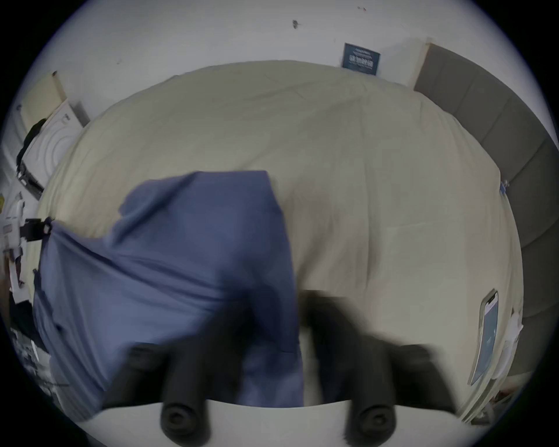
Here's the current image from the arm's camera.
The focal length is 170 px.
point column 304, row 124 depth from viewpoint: 179 mm.
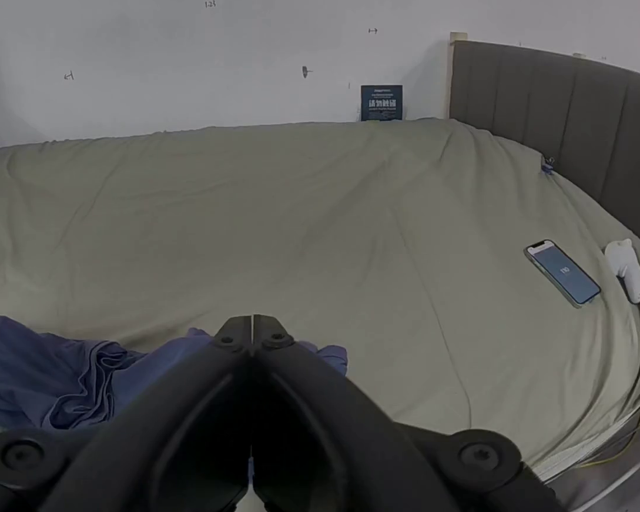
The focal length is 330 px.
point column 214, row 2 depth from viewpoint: 892 mm.
